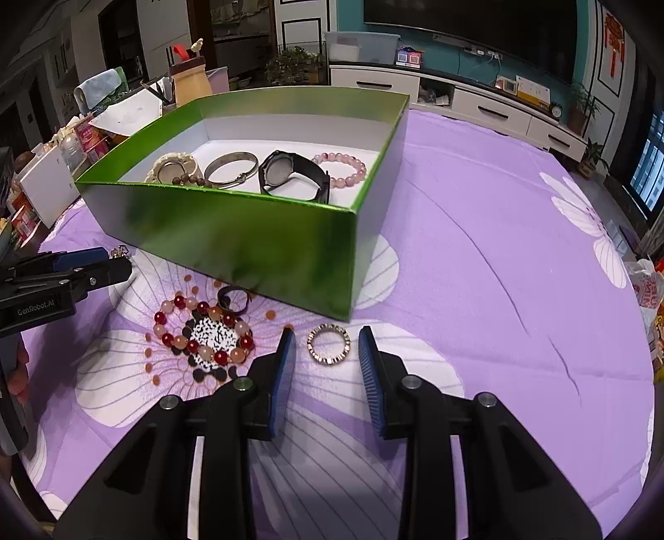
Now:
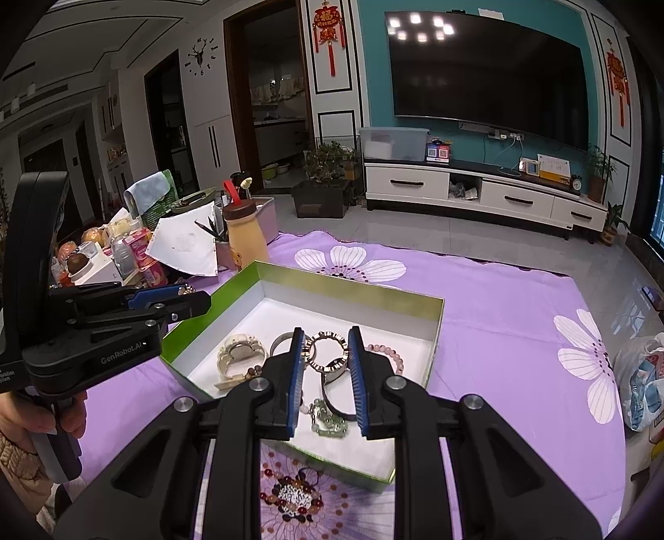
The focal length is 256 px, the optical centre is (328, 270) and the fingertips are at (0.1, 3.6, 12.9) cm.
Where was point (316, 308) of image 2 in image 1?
[266, 134]
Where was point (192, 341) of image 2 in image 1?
[121, 176]
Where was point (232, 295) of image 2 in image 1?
[168, 132]
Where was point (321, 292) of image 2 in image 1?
[269, 111]
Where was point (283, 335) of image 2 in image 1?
[223, 156]
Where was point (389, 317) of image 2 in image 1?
[347, 128]
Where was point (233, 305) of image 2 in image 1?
[169, 142]
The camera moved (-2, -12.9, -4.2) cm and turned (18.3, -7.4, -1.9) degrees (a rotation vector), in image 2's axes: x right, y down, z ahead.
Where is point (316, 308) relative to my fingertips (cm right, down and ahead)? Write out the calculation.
Match in image 1: (266, 134)
Lens distortion: too large to triangulate
Depth by eye ≈ 36.6 cm
Right of the camera = (x - centre x) × depth / focal length = (316 - 328) × 36.6 / 256 = -1.7 cm
Down from the camera = (y - centre y) × depth / focal length = (308 - 270) × 36.6 / 256 = 5.4 cm
From the fingertips = (right, down, depth) - fingertips = (-1.7, 5.4, 36.6) - (0.1, 3.6, 12.9) = (-1.8, 1.8, 23.7) cm
Between the fingers? no
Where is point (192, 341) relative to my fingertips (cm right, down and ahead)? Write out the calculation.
Match in image 1: (121, 176)
Lens distortion: too large to triangulate
Depth by eye ≈ 28.8 cm
Right of the camera ≈ -17.6 cm
Down from the camera ≈ 9.2 cm
From the fingertips = (right, down, depth) - fingertips = (-17.6, 9.2, 28.8) - (0.1, 3.6, 12.9) = (-17.7, 5.6, 15.9) cm
Between the fingers? no
